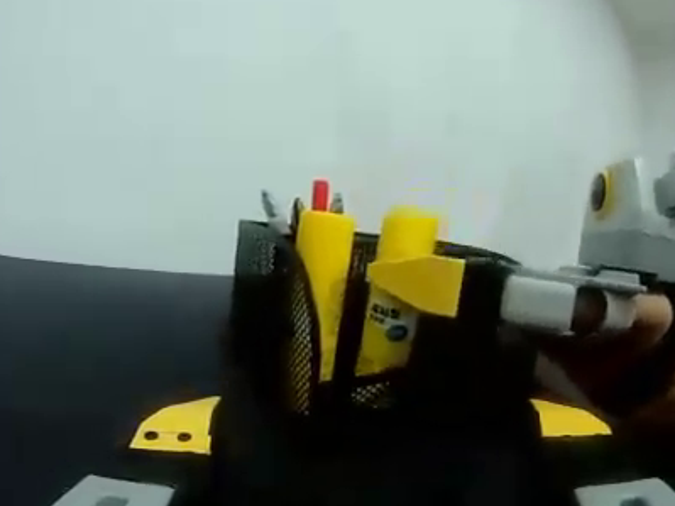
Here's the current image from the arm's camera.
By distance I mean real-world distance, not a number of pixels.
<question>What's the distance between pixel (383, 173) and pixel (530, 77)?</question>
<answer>64cm</answer>
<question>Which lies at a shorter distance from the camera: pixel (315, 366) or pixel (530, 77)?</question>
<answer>Pixel (315, 366)</answer>
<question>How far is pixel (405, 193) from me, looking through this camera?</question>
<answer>71cm</answer>
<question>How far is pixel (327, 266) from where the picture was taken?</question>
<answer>18cm</answer>
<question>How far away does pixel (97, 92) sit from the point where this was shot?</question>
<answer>39cm</answer>
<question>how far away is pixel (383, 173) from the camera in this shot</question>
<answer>67cm</answer>
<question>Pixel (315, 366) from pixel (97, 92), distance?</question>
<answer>50cm</answer>
